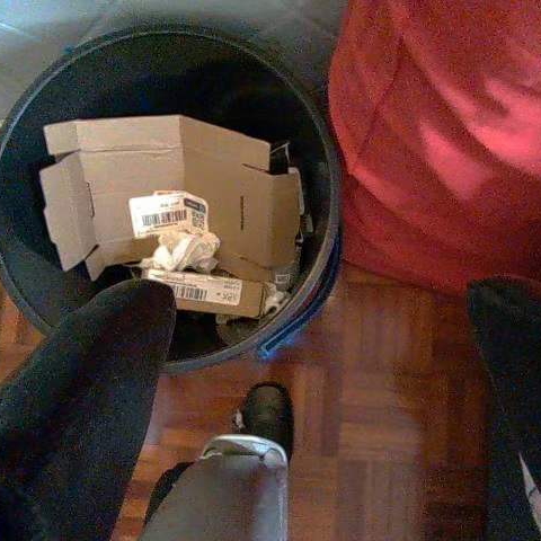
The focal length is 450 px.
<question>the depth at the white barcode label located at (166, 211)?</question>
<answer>20.1 in.</answer>
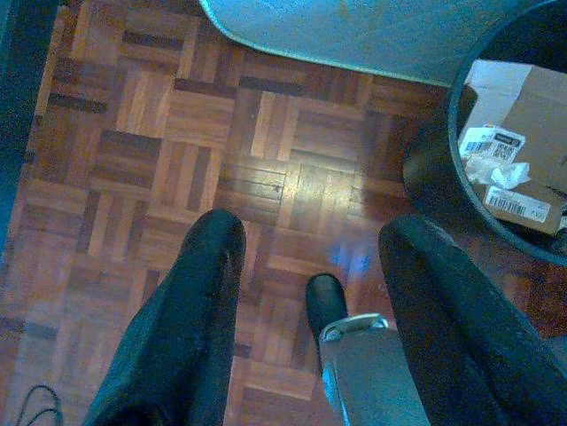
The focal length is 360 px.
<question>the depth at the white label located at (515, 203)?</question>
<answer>18.8 in.</answer>
